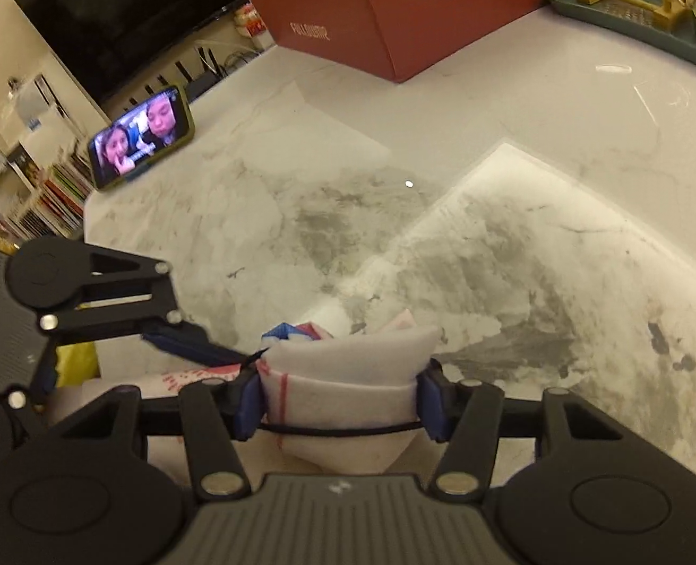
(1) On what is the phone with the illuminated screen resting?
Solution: On the marbled tabletop
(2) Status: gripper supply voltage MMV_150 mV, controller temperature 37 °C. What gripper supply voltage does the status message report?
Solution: The reported gripper supply voltage is MMV_150 mV.
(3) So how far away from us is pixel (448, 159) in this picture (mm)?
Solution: 233
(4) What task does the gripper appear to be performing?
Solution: Gripping a folded white cloth-like item
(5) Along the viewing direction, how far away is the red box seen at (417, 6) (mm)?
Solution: 252
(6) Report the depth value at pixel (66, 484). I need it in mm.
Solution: 45
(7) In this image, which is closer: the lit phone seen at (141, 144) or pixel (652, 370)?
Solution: pixel (652, 370)
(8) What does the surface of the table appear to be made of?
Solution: Marble or a marble-like material
